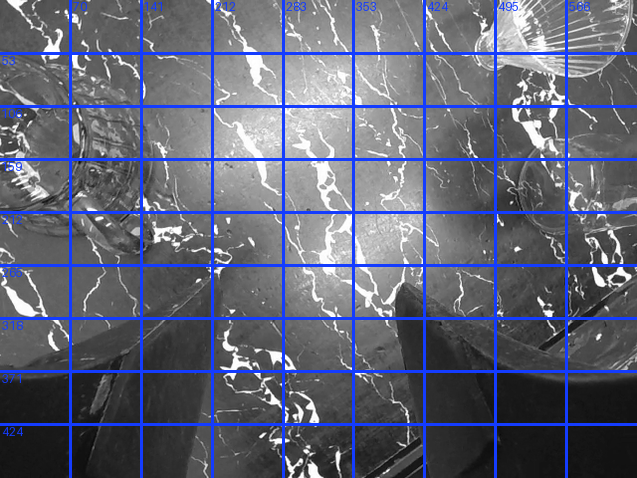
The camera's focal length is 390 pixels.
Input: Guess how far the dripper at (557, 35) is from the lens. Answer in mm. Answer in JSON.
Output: {"result_mm": 336}
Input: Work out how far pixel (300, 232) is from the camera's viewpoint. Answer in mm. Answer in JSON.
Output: {"result_mm": 311}
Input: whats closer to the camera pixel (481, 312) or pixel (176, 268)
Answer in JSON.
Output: {"result": "pixel (176, 268)"}
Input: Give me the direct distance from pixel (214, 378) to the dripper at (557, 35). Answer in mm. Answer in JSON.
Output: {"result_mm": 411}
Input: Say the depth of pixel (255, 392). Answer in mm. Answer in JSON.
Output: {"result_mm": 316}
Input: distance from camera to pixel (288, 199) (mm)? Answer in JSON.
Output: {"result_mm": 306}
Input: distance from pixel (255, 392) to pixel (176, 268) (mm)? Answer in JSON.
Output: {"result_mm": 119}
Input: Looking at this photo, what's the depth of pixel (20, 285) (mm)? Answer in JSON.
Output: {"result_mm": 273}
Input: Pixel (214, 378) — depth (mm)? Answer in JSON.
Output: {"result_mm": 308}
